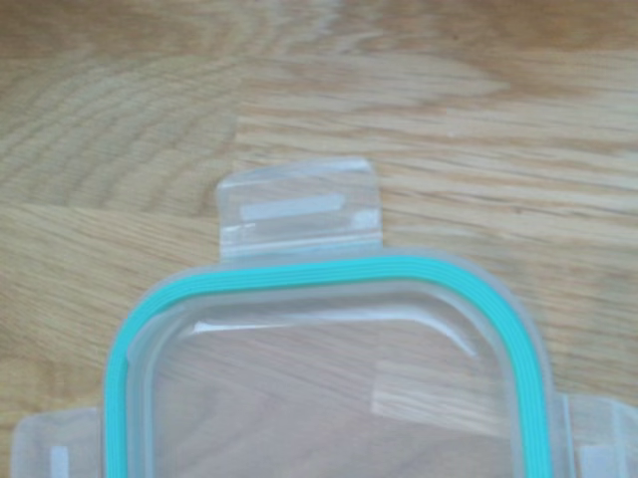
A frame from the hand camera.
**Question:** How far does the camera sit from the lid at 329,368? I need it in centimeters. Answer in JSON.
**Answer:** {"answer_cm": 17}

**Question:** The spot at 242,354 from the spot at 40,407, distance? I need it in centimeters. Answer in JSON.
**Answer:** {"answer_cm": 7}

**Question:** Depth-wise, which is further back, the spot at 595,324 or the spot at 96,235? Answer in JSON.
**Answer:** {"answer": "spot at 96,235"}

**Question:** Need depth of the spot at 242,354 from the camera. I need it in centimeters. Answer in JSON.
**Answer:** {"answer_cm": 18}

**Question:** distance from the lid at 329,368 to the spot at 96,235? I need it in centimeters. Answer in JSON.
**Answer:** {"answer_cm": 9}

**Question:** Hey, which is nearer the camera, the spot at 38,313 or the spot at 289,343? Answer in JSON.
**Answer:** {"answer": "spot at 289,343"}

